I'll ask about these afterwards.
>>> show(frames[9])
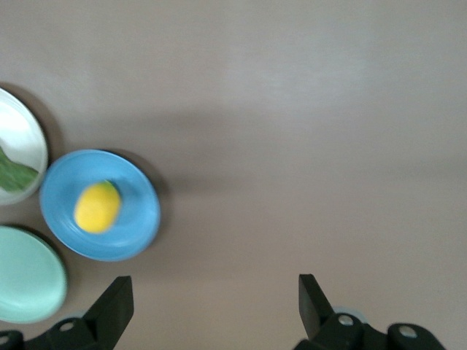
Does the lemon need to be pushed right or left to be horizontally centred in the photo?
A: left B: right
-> B
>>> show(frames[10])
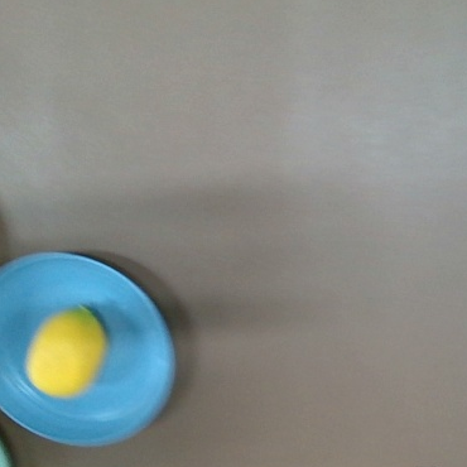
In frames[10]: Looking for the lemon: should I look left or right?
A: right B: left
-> B
